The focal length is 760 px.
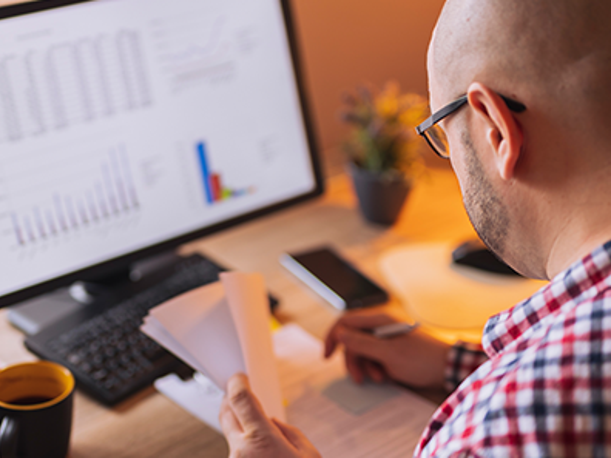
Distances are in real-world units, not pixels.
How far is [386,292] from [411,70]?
0.92 meters

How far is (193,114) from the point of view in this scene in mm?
1091

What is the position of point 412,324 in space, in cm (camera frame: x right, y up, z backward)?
(14, -13, -104)

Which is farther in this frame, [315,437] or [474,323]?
[474,323]

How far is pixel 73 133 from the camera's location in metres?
0.97

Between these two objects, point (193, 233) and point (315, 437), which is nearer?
point (315, 437)

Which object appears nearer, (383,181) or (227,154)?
(227,154)

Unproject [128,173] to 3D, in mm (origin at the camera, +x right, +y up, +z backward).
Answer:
(-243, 77, -1029)

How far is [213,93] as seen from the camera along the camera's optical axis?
43.7 inches

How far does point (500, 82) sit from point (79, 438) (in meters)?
0.59

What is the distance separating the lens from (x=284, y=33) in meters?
1.19

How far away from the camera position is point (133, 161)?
3.38 ft

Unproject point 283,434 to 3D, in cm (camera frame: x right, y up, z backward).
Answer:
(-2, -21, -78)

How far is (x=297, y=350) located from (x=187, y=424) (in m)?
0.22

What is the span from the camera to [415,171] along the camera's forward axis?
4.79ft

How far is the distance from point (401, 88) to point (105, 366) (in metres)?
1.23

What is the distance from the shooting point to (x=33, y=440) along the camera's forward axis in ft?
2.45

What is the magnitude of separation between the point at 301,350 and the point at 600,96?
1.85 feet

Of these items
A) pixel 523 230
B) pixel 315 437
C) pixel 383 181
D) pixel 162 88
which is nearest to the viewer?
pixel 523 230

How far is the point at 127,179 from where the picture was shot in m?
1.03

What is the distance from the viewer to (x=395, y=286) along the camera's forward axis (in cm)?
122

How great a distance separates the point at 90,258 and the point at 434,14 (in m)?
1.24

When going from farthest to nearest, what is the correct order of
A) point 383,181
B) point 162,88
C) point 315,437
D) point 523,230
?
1. point 383,181
2. point 162,88
3. point 315,437
4. point 523,230
